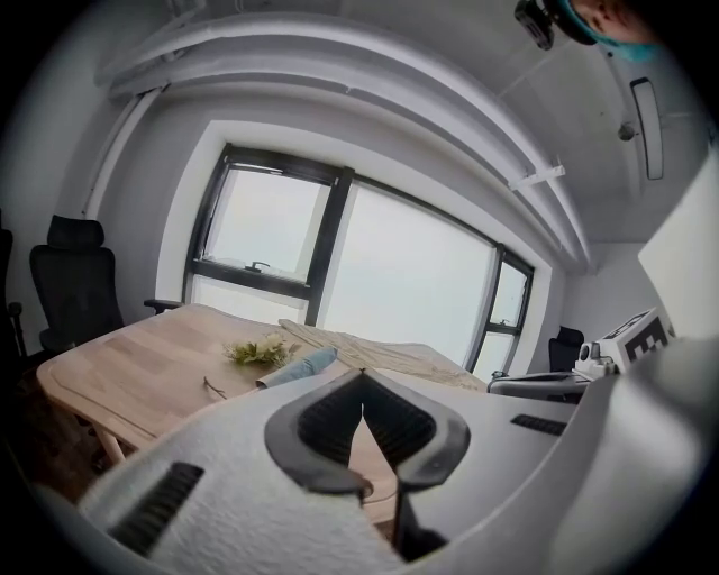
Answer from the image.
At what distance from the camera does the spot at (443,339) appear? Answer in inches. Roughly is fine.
59 inches
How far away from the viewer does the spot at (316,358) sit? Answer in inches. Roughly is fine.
18 inches
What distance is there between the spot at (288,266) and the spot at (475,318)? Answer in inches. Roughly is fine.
73 inches
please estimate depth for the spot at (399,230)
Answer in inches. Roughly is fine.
50 inches
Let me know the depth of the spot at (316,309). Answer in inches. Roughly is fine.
42 inches
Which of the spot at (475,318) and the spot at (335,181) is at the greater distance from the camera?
The spot at (475,318)
